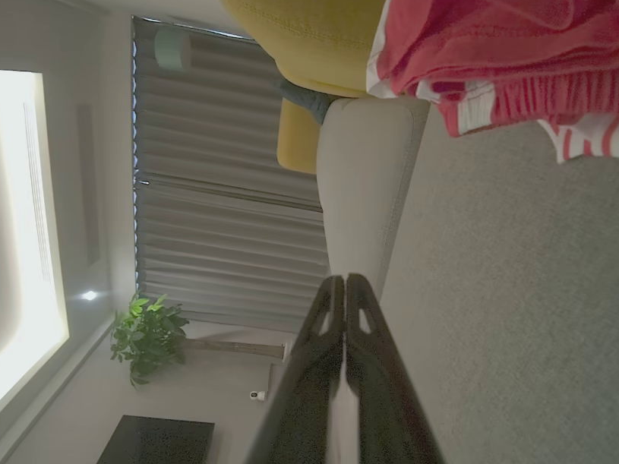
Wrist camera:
depth diff the spot at (192, 272) - the spot at (327, 296): 418 centimetres.
depth diff the spot at (5, 220) - the garment located at (562, 38): 263 centimetres.
depth diff the spot at (93, 89) - the spot at (300, 165): 60 centimetres.
depth diff the spot at (192, 435) - the spot at (582, 178): 273 centimetres.
spatial distance the spot at (582, 178) to the garment located at (562, 38): 7 centimetres.
